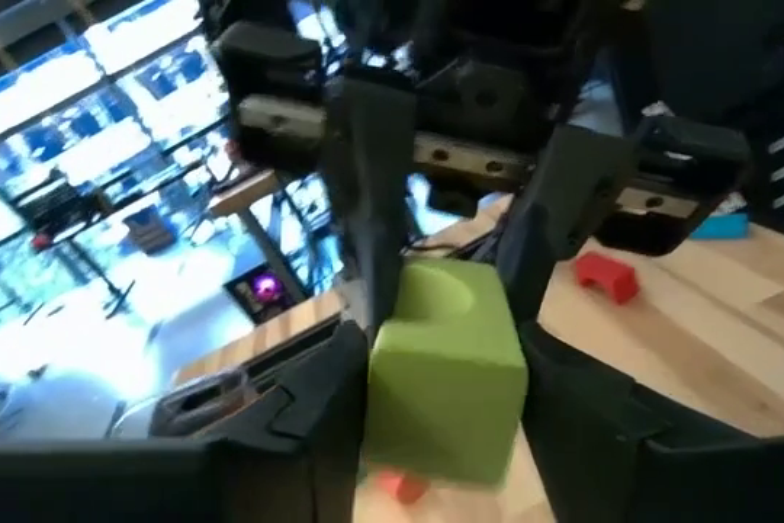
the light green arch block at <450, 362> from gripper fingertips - 0.02 m
